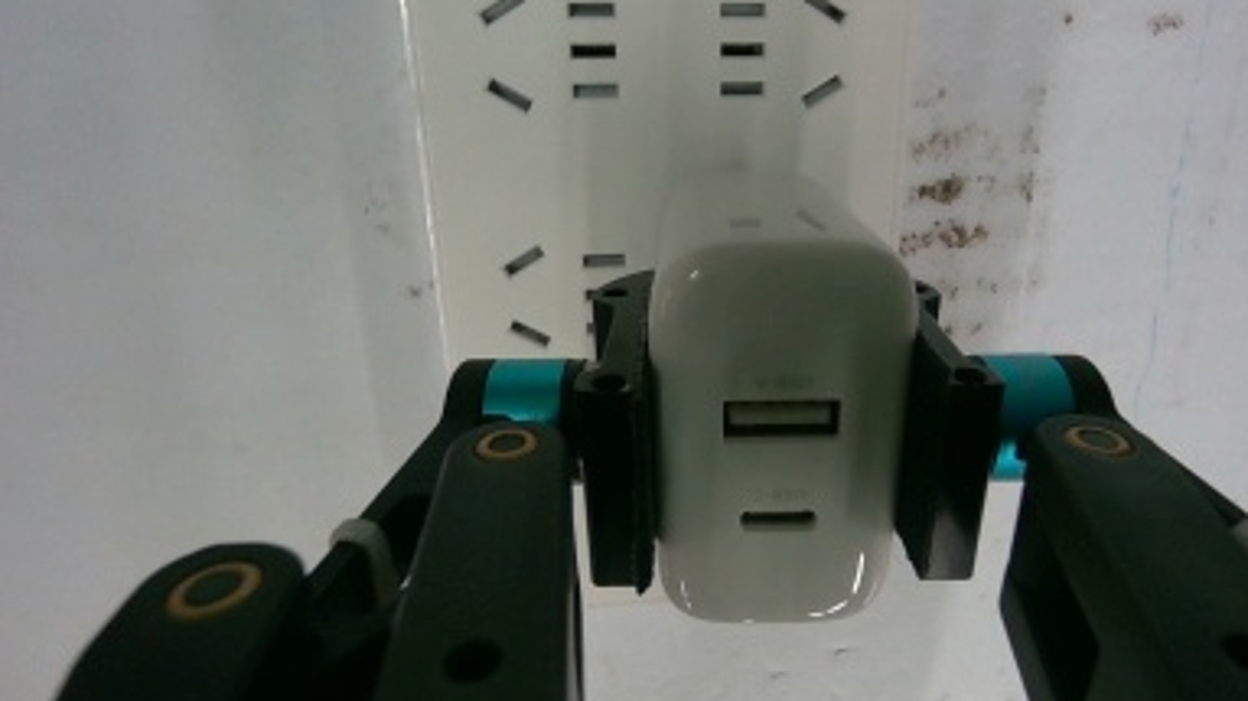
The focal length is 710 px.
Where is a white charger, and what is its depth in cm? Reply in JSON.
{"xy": [783, 298], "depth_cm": 8.3}
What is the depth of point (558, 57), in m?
0.12
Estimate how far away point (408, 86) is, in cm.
14.2
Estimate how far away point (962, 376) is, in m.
0.08
